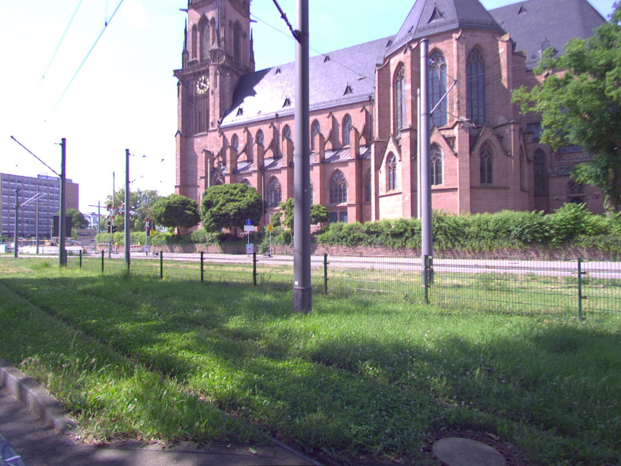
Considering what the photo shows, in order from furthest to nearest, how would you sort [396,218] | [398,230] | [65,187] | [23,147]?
[396,218] → [398,230] → [65,187] → [23,147]

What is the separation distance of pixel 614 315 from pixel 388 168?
3431cm

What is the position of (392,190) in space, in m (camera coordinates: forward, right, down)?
(39.56, 8.27, -4.22)

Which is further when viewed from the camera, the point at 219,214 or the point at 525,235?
the point at 219,214

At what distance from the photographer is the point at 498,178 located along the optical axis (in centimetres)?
3582

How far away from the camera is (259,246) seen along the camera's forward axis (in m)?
41.3

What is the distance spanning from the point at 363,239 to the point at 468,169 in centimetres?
1106

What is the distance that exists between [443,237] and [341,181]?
79.8 ft

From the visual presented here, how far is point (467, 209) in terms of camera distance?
34836 millimetres

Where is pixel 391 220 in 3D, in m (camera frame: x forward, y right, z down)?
(33.19, 6.80, -1.02)

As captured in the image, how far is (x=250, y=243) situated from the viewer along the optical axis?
42.3 meters

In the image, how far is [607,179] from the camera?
2780 cm

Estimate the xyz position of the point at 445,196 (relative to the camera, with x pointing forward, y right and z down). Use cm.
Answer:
(3584, 1219, -318)

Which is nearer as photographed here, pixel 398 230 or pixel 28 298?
pixel 28 298

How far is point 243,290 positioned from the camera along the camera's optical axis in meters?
11.2

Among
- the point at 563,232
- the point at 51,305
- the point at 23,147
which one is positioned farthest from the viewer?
the point at 563,232

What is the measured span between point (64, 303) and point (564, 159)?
46.4m

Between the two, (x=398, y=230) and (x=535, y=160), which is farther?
(x=535, y=160)

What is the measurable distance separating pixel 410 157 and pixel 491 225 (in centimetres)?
1172

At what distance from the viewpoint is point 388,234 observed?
3261 cm

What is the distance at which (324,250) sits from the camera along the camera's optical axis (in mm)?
36434

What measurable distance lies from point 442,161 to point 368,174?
15179 mm

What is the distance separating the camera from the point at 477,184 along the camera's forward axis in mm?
35482
